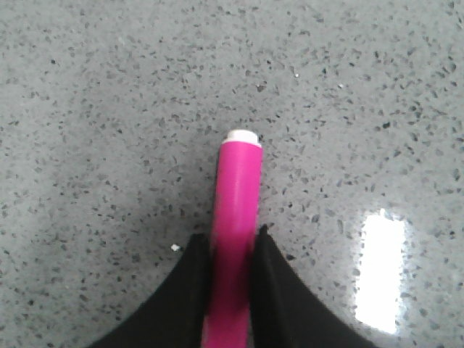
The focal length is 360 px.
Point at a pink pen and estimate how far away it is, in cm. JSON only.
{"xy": [241, 154], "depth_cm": 11.8}
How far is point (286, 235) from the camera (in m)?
0.131
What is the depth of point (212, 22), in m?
0.157
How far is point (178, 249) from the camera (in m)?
0.135
